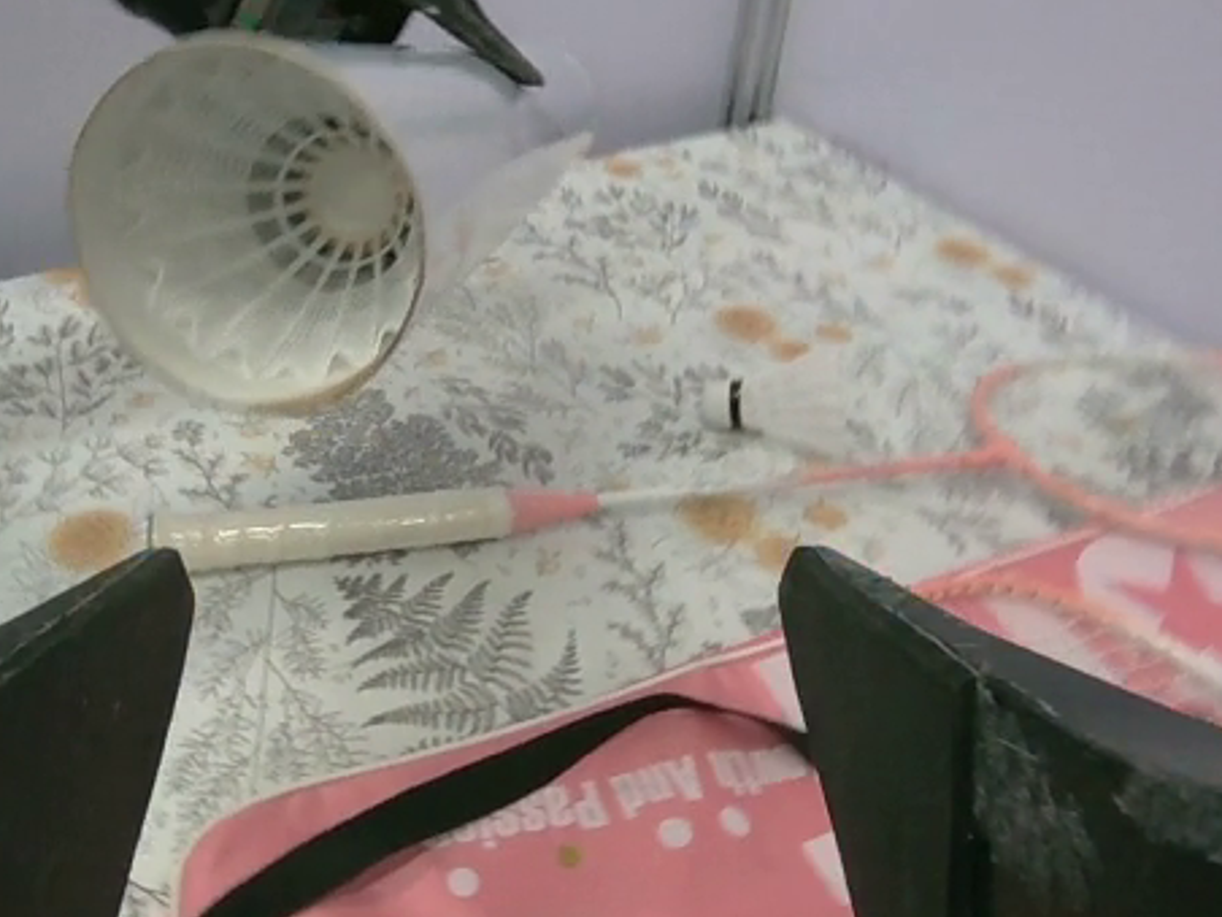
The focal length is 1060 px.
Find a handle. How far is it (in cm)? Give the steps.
Pixel: (271, 536)
Endpoints: (152, 546), (511, 515)
Span in the image = sqrt((511 - 152)^2 + (546 - 515)^2) = 360 px
Physical span: about 16.1 cm
Distance from the camera = focal length * physical span / span in the image = 1060 * 16.1 / 360 = 47.4 cm
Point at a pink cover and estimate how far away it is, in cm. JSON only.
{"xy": [655, 902], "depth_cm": 35.6}
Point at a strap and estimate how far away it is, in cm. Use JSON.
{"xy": [439, 807], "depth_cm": 36.7}
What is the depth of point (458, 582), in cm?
48.6
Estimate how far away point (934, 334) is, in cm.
66.5
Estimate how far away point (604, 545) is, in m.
0.508
